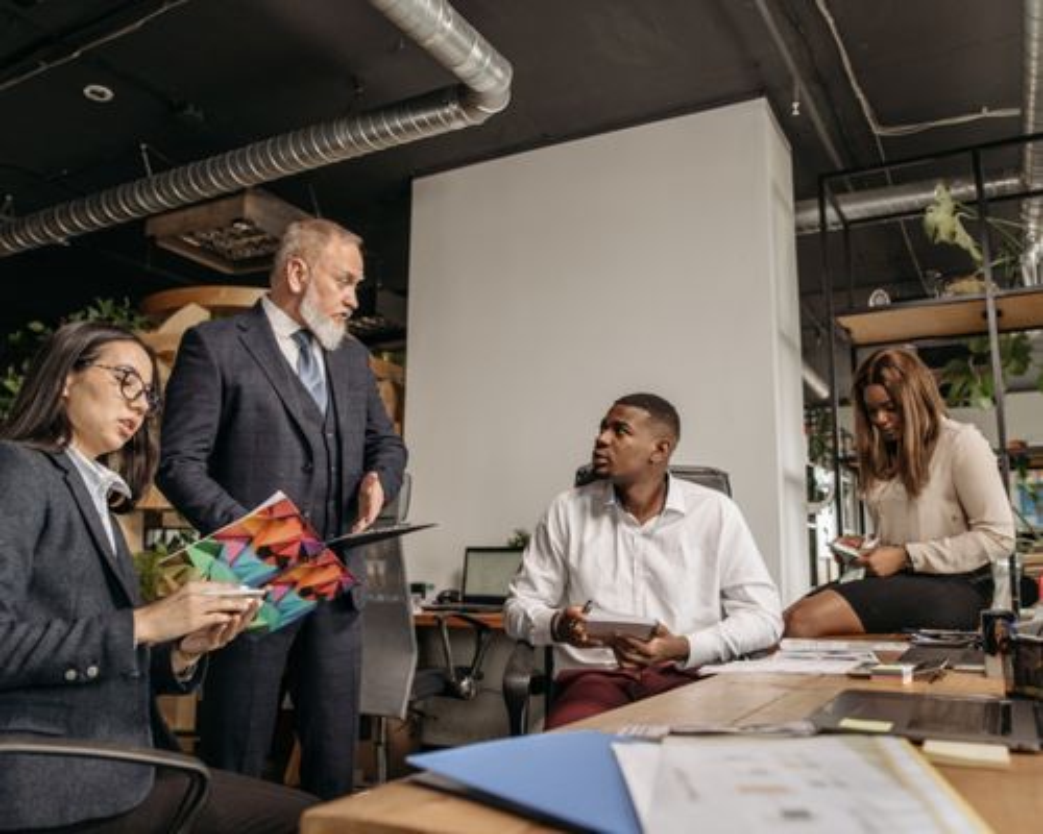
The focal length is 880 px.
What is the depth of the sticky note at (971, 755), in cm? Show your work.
Edges: (921, 751), (1011, 757)
Physical size ≈ 7.6 cm
Apparent size = √((1011 - 921)² + (757 - 751)²) = 90 px
Distance = focal length × physical size / apparent size = 880 × 7.6 / 90 = 74.3 cm
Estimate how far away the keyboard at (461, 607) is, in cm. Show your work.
Edges: (422, 606), (502, 609)
Physical size ≈ 37.0 cm
Apparent size = √((502 - 422)² + (609 - 606)²) = 80 px
Distance = focal length × physical size / apparent size = 880 × 37.0 / 80 = 407.0 cm
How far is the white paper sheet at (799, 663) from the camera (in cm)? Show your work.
Edges: (706, 666), (860, 667)
Physical size ≈ 25.5 cm
Apparent size = √((860 - 706)² + (667 - 666)²) = 154 px
Distance = focal length × physical size / apparent size = 880 × 25.5 / 154 = 145.7 cm
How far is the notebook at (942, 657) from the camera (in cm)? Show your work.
Edges: (900, 656), (985, 661)
Physical size ≈ 15.0 cm
Apparent size = √((985 - 900)² + (661 - 656)²) = 85 px
Distance = focal length × physical size / apparent size = 880 × 15.0 / 85 = 155.3 cm
